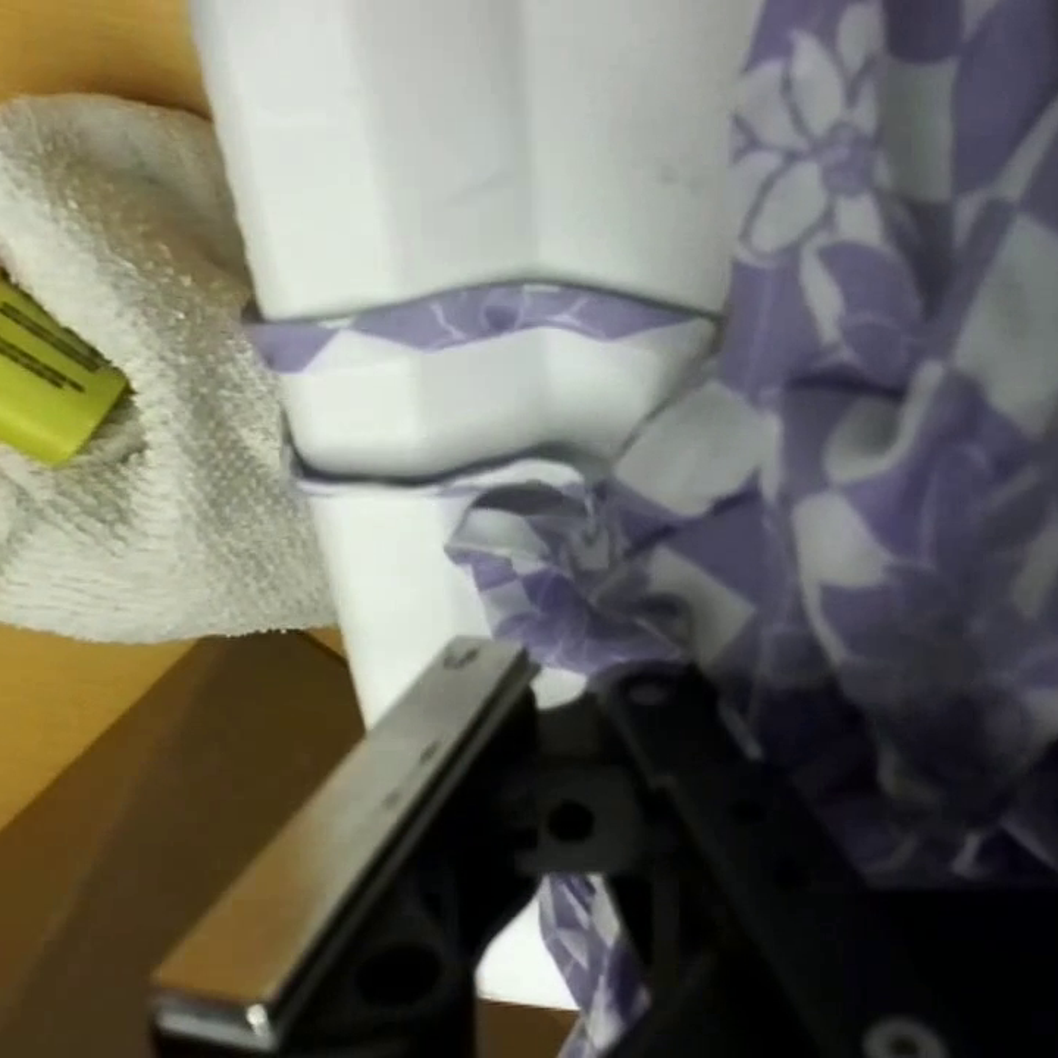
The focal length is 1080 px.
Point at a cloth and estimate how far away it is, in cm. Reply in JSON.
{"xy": [143, 545], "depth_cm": 29.6}
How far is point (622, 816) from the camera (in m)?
0.12
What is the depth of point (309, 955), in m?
0.08
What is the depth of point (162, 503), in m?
0.28
